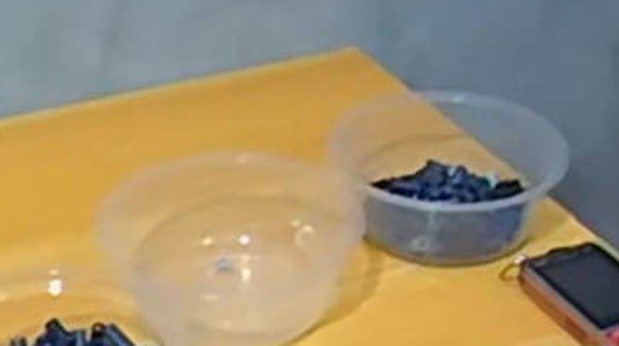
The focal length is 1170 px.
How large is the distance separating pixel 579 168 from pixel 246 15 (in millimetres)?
442

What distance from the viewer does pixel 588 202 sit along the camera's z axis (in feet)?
4.07

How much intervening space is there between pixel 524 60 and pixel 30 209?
1.688ft

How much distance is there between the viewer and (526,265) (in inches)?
26.85

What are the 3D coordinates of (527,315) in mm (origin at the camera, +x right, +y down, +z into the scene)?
(123, 80, 657)

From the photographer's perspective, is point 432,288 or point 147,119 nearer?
point 432,288

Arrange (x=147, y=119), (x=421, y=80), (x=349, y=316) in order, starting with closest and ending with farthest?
(x=349, y=316) < (x=147, y=119) < (x=421, y=80)

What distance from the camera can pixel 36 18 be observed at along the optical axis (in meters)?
0.85

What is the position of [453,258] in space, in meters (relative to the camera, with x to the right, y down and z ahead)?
(0.086, 0.051, 0.697)

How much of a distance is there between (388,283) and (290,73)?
10.90 inches

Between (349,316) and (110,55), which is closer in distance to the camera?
(349,316)

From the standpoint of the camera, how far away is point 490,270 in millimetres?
694

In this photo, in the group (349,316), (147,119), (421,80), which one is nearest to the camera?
(349,316)

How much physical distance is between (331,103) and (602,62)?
1.171 feet

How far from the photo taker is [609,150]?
1.21m

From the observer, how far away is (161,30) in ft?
3.02

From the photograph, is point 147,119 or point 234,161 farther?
point 147,119

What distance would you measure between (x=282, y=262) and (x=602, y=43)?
1.829 ft

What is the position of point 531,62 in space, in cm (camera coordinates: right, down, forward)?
(21.1, -10.5, 111.0)

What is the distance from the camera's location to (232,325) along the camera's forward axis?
0.66m

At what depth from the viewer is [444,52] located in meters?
1.03

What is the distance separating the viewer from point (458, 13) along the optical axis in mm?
1026

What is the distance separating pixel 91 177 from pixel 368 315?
26.0 centimetres
